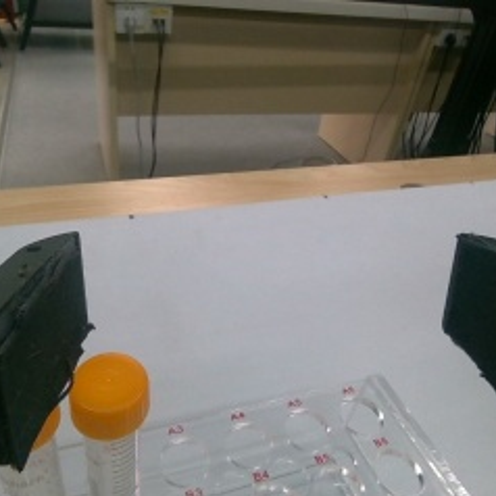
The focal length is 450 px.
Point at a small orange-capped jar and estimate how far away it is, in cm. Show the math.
Position in the image: (109, 401)
Edges: (76, 426), (138, 426)
Size in pixels = 138 - 76 = 62 px
Actual size ~ 1.6 cm
Depth = focal length * actual size / size in pixels = 450 * 1.6 / 62 = 11.6 cm
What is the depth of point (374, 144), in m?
1.890
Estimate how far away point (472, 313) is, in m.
0.092
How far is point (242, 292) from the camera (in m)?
0.337
